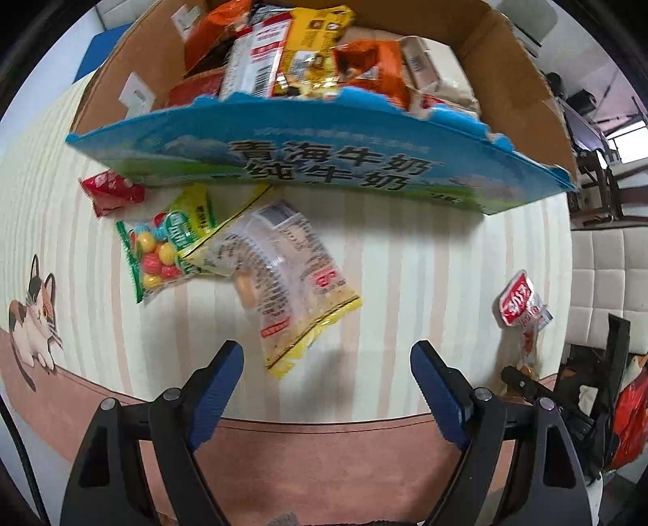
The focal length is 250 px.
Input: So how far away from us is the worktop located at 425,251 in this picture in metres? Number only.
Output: 0.202
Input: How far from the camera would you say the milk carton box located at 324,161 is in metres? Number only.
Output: 0.135
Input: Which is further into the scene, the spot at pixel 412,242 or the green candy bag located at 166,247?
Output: spot at pixel 412,242
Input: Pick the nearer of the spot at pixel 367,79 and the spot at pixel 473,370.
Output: spot at pixel 367,79
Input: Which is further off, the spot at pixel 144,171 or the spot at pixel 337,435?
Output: spot at pixel 337,435
